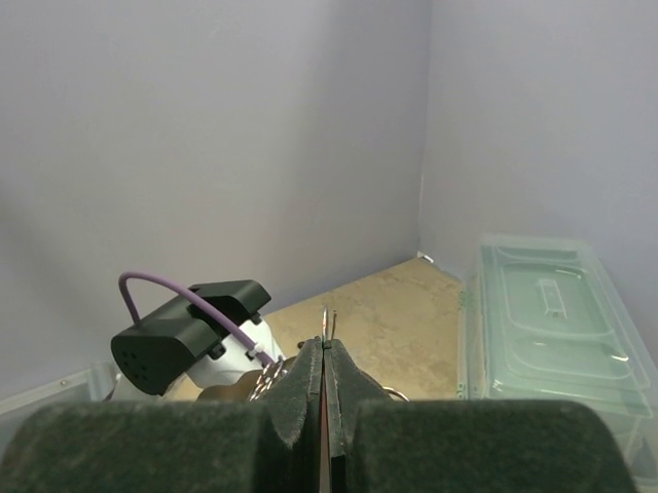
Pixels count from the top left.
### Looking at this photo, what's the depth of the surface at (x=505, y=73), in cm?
84.7cm

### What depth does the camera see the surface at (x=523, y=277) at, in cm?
68.3cm

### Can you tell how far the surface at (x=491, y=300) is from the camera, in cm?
63.7cm

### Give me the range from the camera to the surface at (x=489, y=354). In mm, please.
544mm

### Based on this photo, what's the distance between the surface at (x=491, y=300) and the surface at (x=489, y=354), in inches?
4.5in

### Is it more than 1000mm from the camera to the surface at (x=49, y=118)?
No

